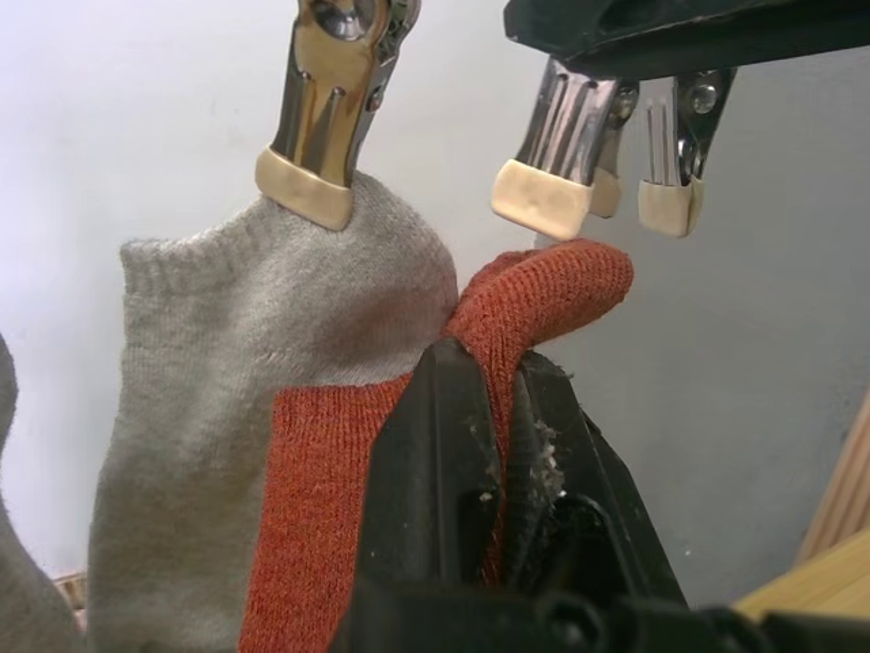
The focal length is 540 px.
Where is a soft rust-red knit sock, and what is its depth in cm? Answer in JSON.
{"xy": [530, 298], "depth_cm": 9.0}
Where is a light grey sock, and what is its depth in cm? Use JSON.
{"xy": [254, 306], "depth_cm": 10.3}
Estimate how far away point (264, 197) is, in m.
0.103
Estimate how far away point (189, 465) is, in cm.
11.2
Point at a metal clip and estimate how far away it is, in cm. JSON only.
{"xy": [684, 116], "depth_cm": 12.4}
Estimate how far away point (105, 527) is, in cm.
12.1
